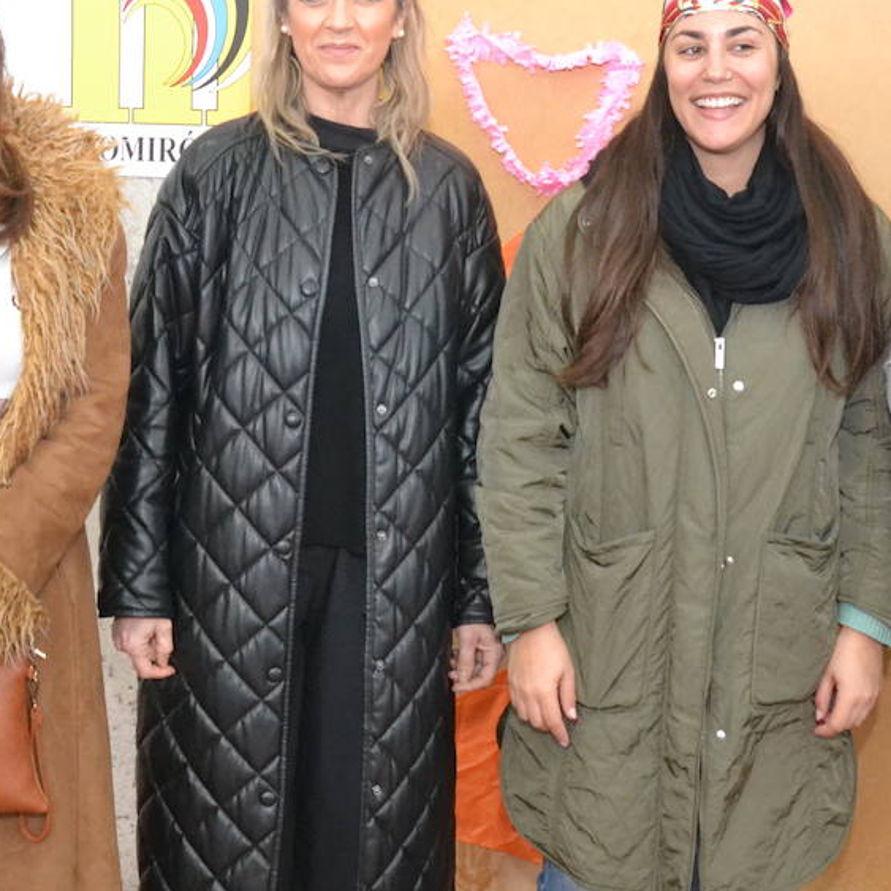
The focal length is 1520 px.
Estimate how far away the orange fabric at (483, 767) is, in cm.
286.9
